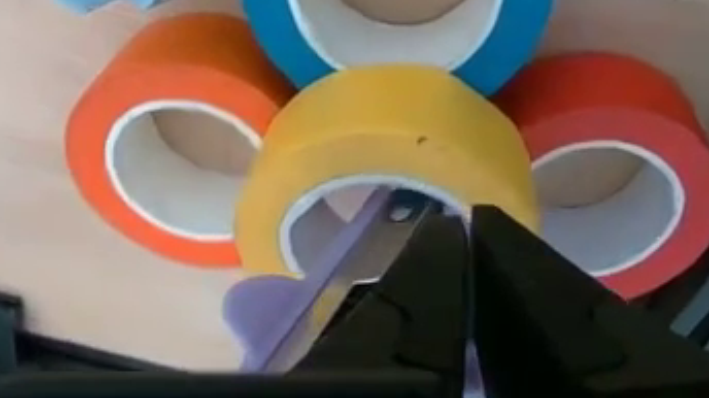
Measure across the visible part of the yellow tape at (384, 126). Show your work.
Physical span ≈ 5.4 cm
Edge pixels: (246, 185), (518, 135)
Apparent span = √((518 − 246)² + (185 − 135)²) = 277 px
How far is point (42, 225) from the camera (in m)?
0.21
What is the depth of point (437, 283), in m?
0.08
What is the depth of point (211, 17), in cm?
15.8
